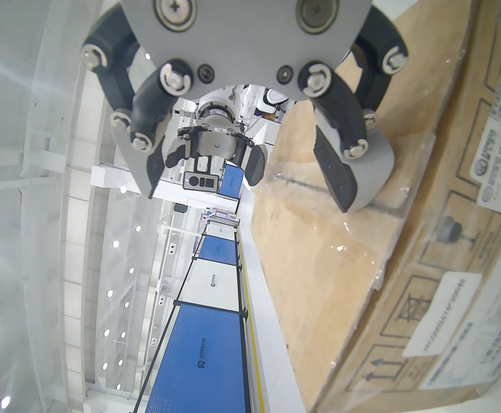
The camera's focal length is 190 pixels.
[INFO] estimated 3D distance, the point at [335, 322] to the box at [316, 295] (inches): 0.9
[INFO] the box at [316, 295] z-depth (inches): 4.7
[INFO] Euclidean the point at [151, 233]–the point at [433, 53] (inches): 275.0
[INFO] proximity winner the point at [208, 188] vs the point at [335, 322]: point at [335, 322]
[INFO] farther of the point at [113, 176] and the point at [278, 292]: point at [113, 176]
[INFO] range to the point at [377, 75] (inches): 2.7
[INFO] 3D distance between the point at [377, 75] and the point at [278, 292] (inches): 6.9
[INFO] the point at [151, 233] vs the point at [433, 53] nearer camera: point at [433, 53]
